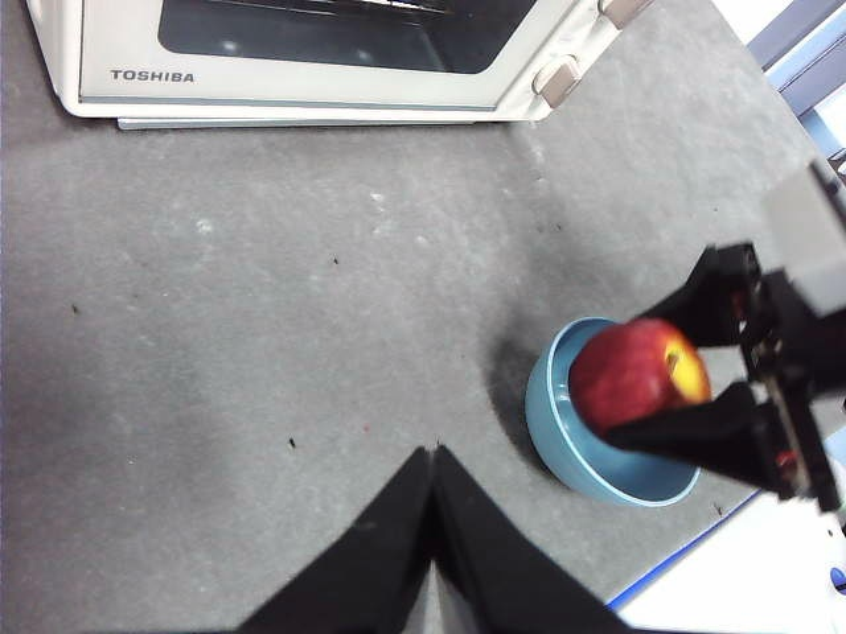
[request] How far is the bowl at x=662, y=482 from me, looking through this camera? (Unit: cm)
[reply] 37.1 cm.
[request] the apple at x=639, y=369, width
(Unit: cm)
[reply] 7.4 cm.
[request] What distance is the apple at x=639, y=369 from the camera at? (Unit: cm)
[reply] 33.0 cm.
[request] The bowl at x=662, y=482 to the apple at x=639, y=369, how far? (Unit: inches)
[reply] 3.5 in.
